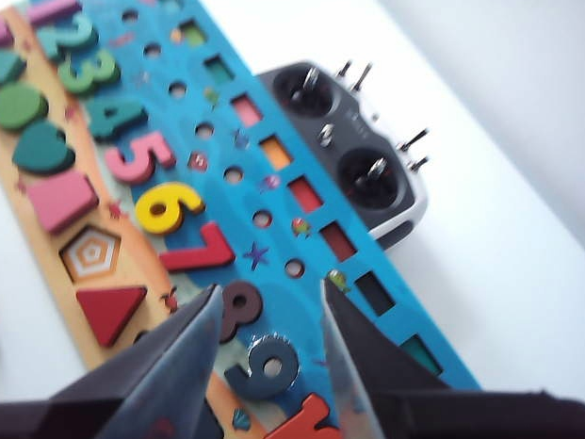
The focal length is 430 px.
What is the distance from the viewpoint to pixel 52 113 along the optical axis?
267 millimetres

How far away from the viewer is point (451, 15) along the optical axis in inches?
19.55

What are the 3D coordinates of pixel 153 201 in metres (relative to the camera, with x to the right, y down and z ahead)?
(-0.080, -0.011, 0.245)

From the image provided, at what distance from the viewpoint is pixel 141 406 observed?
76 millimetres

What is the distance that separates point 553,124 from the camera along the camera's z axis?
45.4 centimetres

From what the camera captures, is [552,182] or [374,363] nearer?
[374,363]

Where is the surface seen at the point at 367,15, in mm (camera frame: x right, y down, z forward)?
(85, -231, 485)

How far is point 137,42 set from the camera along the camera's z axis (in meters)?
0.289

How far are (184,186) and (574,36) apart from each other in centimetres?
40.3

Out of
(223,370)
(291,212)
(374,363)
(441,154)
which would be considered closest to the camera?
(374,363)

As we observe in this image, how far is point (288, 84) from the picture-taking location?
0.308m

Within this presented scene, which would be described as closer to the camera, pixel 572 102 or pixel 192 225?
pixel 192 225

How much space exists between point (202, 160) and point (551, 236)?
35.0 cm

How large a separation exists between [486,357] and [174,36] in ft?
1.066

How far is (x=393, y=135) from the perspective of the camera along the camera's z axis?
313 millimetres

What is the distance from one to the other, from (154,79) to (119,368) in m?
0.237

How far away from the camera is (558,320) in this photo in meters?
0.370

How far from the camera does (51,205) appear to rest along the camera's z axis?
24.3cm

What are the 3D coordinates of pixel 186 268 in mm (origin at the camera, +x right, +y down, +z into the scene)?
(-58, 27, 235)

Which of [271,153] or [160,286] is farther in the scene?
[271,153]

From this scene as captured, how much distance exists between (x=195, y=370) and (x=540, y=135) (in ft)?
1.595

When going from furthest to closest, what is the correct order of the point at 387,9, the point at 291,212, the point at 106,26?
the point at 387,9 > the point at 106,26 > the point at 291,212

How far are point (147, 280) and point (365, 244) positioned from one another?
0.411 ft
